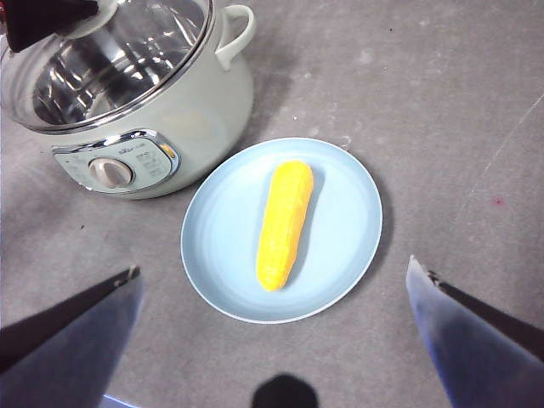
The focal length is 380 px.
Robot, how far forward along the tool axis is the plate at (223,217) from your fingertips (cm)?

25.8

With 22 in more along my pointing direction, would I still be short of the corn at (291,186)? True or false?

false

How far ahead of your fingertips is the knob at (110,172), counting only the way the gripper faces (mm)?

243

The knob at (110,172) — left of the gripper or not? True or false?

true

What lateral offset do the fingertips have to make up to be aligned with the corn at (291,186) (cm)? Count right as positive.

1.3

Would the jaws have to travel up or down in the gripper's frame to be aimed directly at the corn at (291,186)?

down

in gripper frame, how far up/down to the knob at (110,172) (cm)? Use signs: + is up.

-3.5

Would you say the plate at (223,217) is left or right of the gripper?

left

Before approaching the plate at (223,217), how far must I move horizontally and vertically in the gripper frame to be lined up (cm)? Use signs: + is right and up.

(-5.7, -8.9)

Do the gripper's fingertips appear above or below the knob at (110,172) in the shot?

below

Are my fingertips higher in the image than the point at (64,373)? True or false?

true

